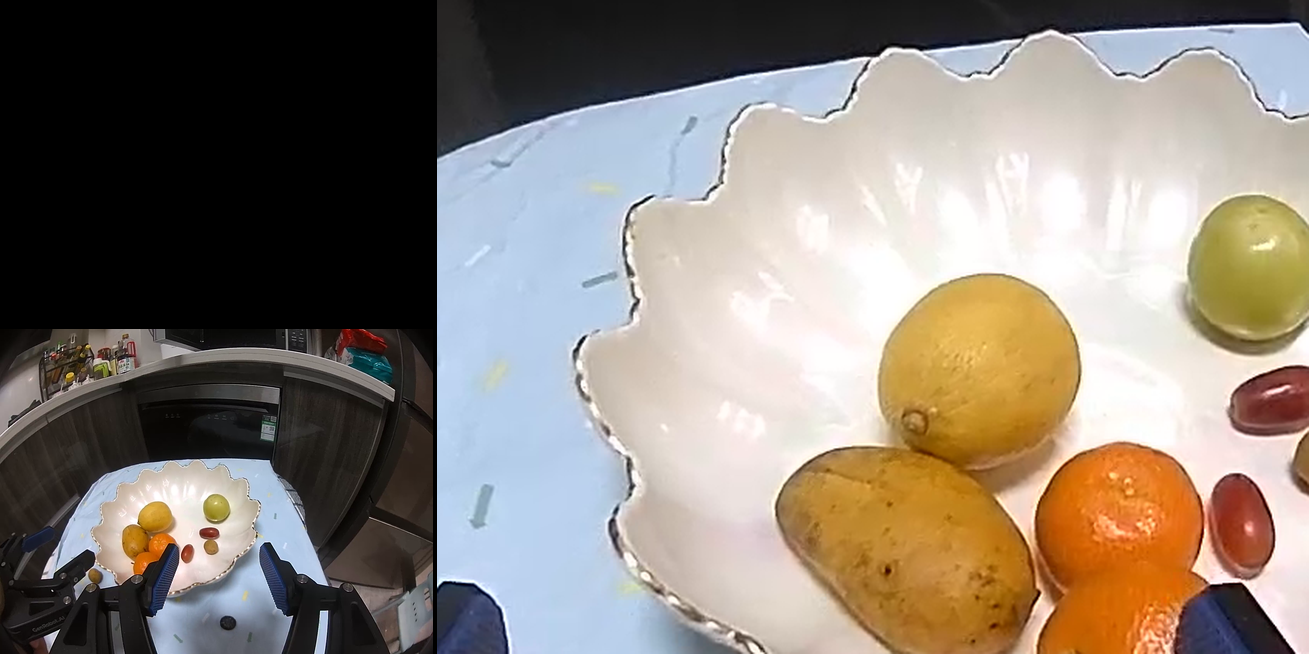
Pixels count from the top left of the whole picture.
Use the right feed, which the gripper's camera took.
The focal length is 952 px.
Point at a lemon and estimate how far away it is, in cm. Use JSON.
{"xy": [980, 370], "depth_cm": 24.8}
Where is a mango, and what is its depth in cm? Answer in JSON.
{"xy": [908, 555], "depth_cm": 22.1}
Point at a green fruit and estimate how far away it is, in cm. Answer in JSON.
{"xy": [1255, 270], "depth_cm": 28.6}
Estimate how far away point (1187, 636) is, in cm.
10.9
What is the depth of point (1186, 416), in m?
0.290
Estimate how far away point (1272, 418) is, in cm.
27.3
